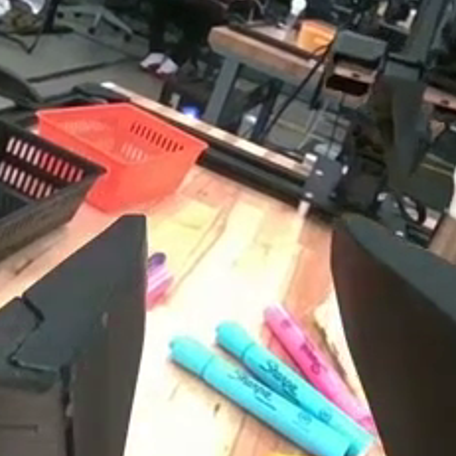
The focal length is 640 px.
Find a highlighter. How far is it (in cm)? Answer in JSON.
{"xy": [277, 376], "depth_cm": 40.5}
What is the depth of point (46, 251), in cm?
47.7
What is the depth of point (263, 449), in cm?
36.1
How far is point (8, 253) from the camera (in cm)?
44.3
